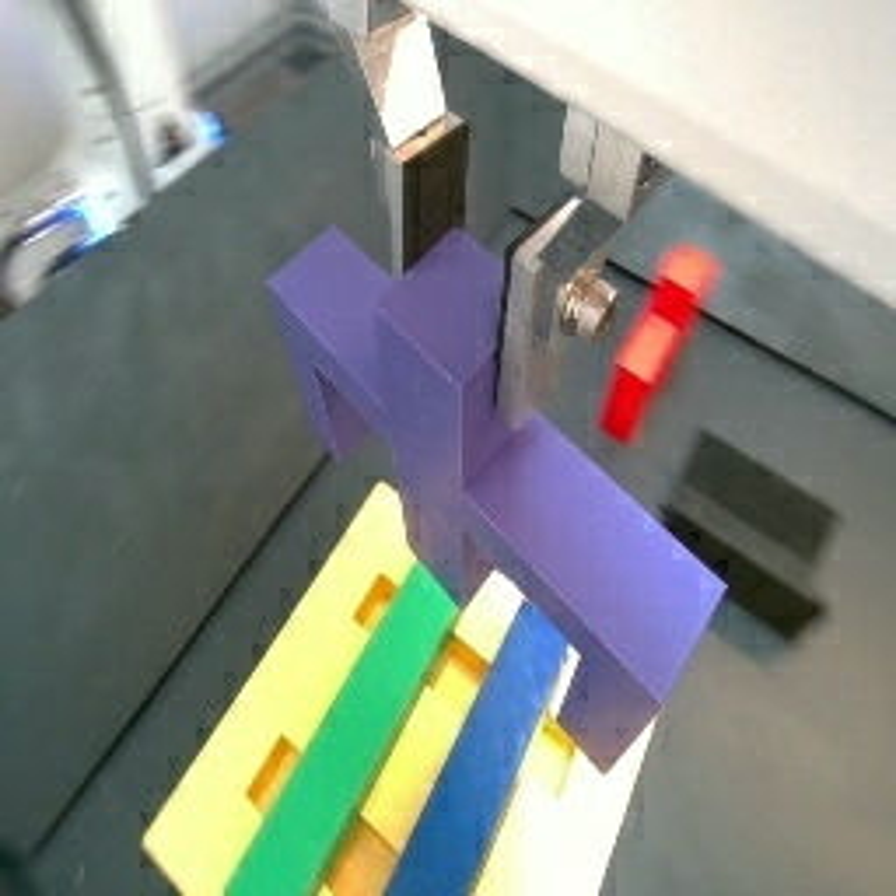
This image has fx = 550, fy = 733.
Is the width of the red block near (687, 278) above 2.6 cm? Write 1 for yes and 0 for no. 1
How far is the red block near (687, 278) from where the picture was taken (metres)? The depth is 0.466 m.
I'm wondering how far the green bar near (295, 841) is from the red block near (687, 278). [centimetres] I get 43.2 cm.
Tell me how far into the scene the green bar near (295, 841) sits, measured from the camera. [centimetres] I'd estimate 29.0 cm.
